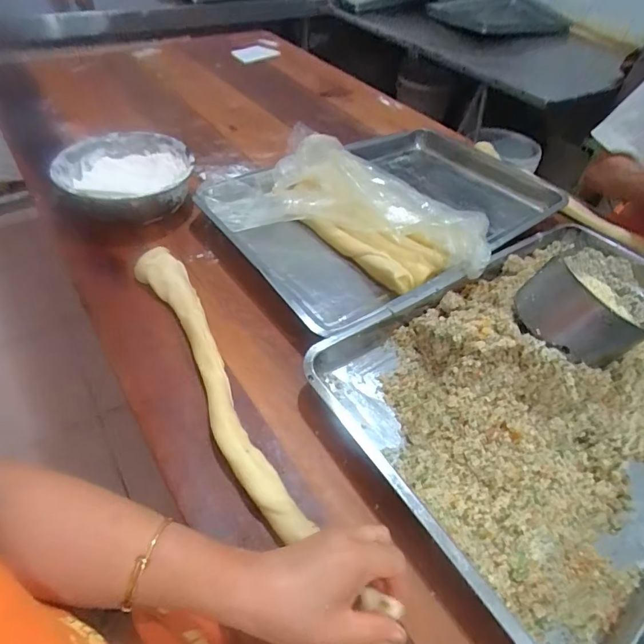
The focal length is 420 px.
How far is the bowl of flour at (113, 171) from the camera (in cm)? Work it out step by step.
Edge pixels: (49, 169), (193, 169)
Actual span ~ 25.3 cm
Span in pixels = 193 - 49 = 144 px
Depth = focal length * actual span / span in pixels = 420 * 25.3 / 144 = 73.8 cm
